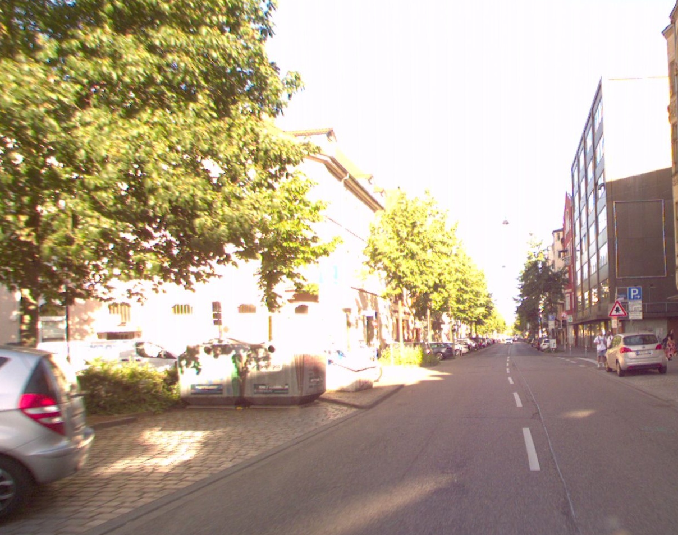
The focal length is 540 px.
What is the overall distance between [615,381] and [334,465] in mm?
13172

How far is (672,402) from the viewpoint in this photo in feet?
34.7

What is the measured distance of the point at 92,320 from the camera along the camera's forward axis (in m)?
32.5

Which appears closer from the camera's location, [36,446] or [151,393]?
[36,446]

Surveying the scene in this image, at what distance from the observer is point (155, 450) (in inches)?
336

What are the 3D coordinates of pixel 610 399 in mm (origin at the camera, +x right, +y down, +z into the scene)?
(6403, 3051, 11614)

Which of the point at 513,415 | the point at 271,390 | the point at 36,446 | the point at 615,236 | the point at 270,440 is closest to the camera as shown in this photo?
the point at 36,446

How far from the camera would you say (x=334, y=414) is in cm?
1153

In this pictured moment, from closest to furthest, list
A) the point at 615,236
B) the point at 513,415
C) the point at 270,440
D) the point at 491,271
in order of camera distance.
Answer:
the point at 270,440, the point at 513,415, the point at 615,236, the point at 491,271

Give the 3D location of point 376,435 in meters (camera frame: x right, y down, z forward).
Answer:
(0.61, 2.67, 8.72)

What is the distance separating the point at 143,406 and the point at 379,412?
5.18 meters

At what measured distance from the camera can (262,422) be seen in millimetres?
10838

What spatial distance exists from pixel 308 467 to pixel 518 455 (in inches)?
103

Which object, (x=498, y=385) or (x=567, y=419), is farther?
(x=498, y=385)

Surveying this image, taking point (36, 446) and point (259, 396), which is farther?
point (259, 396)

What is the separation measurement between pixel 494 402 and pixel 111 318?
80.7 ft

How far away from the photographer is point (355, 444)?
26.7ft

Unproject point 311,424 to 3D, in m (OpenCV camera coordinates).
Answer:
(-0.44, 2.86, 10.30)

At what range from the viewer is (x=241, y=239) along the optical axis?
1036cm

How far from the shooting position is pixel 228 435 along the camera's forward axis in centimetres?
930

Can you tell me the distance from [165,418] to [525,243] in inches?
1926

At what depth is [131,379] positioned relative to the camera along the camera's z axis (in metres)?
13.0

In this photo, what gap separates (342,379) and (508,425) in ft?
25.0
